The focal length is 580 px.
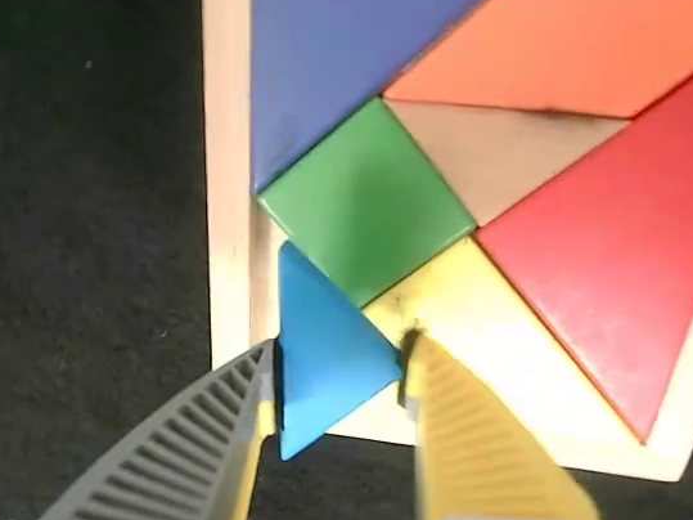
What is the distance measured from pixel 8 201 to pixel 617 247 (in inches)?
6.60

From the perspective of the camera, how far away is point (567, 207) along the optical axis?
14.0cm

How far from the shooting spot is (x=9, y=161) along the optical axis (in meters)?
0.166

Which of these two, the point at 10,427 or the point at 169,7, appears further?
the point at 10,427

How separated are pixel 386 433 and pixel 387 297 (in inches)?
1.72

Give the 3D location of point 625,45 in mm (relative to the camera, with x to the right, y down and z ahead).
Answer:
(59, -45, 126)

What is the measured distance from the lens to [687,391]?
0.498 feet

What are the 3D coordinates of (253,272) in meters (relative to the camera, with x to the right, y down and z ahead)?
(-0.026, 0.003, 0.163)

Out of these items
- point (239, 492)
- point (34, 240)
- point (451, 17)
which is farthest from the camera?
point (34, 240)

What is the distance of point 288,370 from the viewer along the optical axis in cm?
12.9

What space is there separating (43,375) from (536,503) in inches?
6.51

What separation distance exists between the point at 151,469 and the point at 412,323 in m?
0.085

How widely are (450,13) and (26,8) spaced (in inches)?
4.24

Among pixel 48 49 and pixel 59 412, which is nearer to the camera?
pixel 48 49

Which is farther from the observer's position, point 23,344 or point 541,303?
point 23,344

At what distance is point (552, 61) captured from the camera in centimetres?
13.0

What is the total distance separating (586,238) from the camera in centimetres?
14.2

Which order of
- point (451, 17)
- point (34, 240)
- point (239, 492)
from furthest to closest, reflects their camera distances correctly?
point (34, 240), point (451, 17), point (239, 492)

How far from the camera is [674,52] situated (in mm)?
125

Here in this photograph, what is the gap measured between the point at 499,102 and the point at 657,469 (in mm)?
109

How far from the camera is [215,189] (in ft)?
0.512

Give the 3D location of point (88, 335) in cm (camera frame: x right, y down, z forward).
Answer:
(-8.2, 2.4, 18.1)

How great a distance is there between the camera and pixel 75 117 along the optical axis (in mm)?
158
